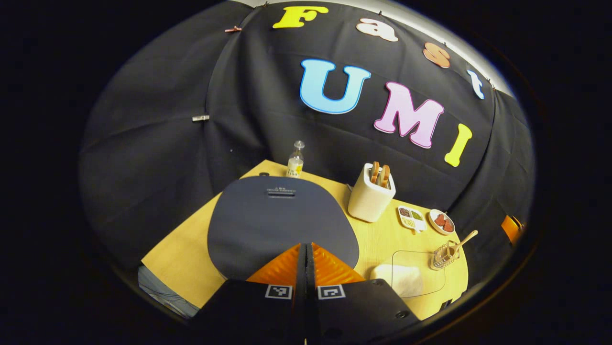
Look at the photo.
[request] In this picture, how far from the camera is the rice cooker at pixel column 282, row 220? A rough figure will do.
[reply] 198 millimetres
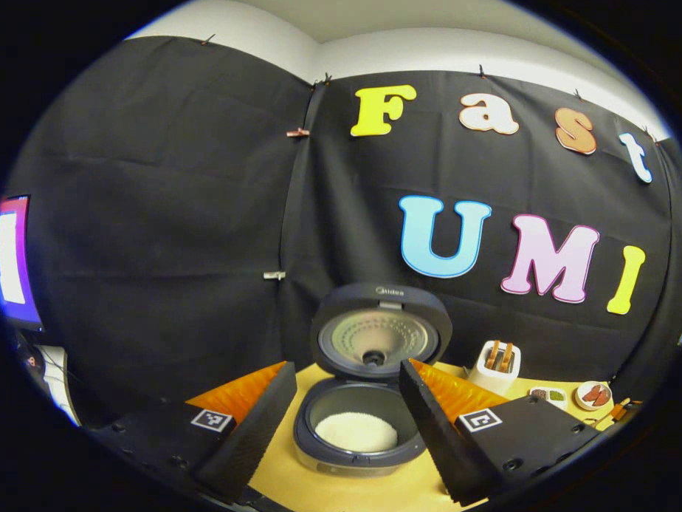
[request] In this picture, how far from the camera is the rice cooker at pixel column 363, row 419? A rough figure will do.
[reply] 387 millimetres
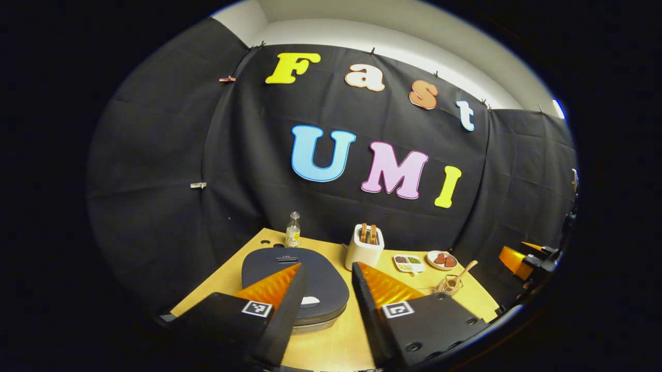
[request] In this picture, how far from the camera is the surface at column 421, row 268? A rough figure will do.
[reply] 625 millimetres
